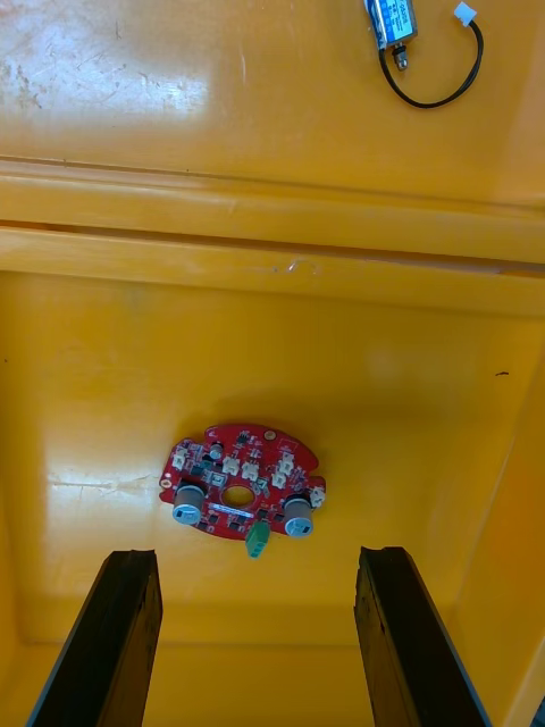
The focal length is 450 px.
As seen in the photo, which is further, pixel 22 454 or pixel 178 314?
pixel 22 454

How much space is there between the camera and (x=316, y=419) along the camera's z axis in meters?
0.25

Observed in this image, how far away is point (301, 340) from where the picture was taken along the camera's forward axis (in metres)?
0.23

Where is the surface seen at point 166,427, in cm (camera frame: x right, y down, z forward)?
(-5.3, 4.1, 24.6)

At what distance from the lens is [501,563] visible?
27.3 centimetres

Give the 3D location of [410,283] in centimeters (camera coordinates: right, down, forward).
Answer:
(7.0, -3.3, 21.1)

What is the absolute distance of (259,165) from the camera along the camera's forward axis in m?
0.20

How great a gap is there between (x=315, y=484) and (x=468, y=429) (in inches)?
3.72

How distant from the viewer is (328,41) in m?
0.19

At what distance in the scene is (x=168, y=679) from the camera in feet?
0.96

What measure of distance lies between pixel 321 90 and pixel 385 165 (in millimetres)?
43

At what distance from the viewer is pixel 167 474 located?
0.25 meters

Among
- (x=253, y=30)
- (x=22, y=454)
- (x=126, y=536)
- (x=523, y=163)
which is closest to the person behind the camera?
(x=253, y=30)

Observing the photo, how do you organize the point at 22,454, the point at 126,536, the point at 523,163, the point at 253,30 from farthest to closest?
1. the point at 126,536
2. the point at 22,454
3. the point at 523,163
4. the point at 253,30

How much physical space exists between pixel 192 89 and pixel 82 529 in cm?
24.6

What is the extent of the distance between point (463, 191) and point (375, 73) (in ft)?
0.22

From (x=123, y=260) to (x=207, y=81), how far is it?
85 mm

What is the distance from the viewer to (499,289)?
21.6cm

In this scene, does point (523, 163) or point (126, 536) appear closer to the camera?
point (523, 163)

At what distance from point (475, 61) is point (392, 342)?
131mm

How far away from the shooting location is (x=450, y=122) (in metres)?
0.20

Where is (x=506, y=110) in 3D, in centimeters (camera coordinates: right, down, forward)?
(11.1, -11.0, 20.1)

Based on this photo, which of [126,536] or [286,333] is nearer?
[286,333]
